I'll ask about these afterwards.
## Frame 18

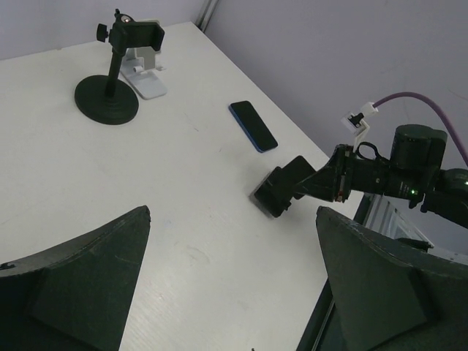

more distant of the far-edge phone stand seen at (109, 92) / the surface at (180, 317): far-edge phone stand seen at (109, 92)
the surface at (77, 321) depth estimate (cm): 8.2
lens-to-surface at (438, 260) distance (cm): 8.0
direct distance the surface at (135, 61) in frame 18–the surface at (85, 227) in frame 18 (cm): 35.3
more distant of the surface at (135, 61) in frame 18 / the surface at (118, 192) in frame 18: surface at (135, 61) in frame 18
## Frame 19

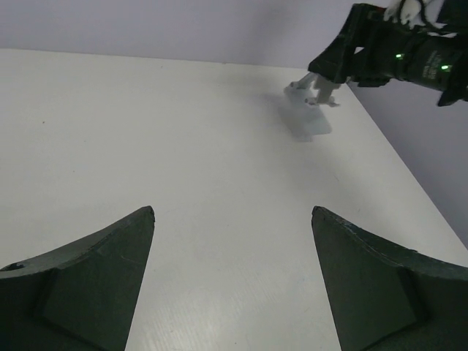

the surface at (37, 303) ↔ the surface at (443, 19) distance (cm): 41.5
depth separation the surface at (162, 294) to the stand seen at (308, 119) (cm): 30.3
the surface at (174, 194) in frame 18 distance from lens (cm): 51.5
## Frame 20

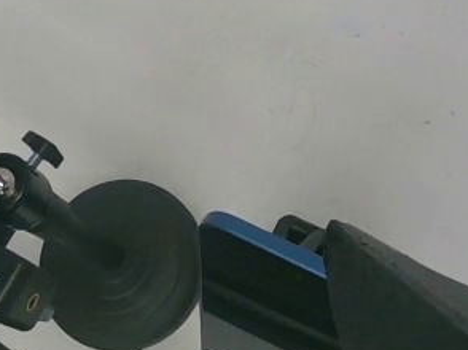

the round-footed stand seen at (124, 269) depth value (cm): 39.2
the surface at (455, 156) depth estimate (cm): 39.8
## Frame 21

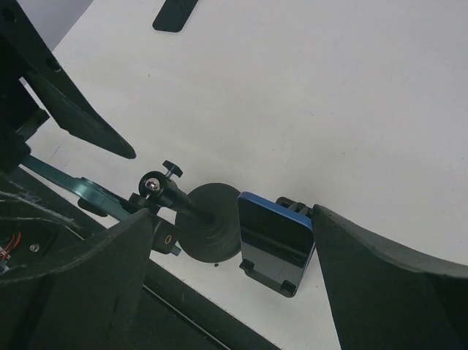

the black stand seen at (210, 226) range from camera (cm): 39.1
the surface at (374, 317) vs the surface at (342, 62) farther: surface at (342, 62)
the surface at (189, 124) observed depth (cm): 47.4
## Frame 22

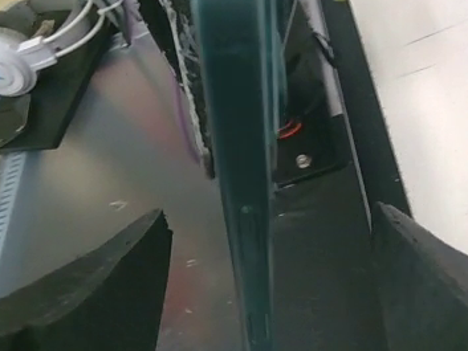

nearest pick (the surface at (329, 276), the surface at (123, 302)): surface at (123, 302)
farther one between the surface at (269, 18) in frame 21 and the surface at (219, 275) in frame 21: surface at (269, 18) in frame 21
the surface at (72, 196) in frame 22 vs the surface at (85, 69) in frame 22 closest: surface at (72, 196) in frame 22
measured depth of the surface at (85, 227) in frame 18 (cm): 41.6
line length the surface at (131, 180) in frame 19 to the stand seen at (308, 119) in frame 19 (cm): 39.5
